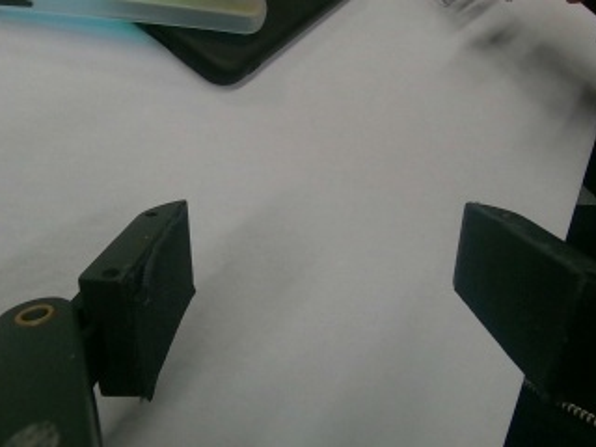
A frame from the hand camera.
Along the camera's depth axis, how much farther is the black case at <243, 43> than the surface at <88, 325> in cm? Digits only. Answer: 12.3
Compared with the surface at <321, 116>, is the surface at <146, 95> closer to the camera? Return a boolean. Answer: true
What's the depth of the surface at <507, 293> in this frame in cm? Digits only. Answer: 8.5
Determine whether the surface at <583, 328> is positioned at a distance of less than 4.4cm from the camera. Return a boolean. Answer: false
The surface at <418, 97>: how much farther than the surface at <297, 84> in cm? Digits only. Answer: 3.9
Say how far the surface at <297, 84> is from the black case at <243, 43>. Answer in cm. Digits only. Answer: 3.3
